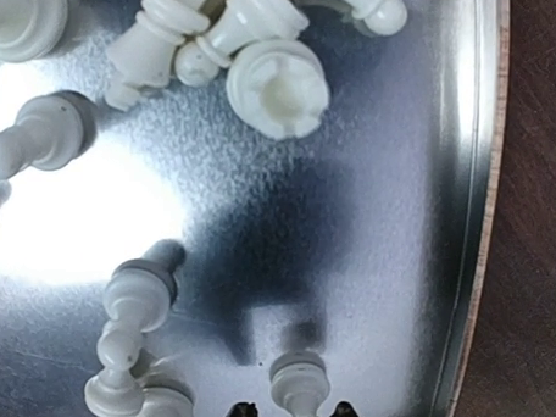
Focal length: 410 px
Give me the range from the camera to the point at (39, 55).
Roughly 0.066 m.
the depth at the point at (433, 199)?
Roughly 0.087 m.
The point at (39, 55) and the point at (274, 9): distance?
Roughly 0.045 m.
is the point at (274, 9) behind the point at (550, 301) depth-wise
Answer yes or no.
No.
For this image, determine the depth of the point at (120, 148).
Roughly 0.078 m.
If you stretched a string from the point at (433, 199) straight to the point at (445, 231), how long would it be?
Roughly 0.009 m.
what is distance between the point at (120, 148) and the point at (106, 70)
Roughly 0.016 m.
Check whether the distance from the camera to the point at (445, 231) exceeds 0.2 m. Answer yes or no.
No.
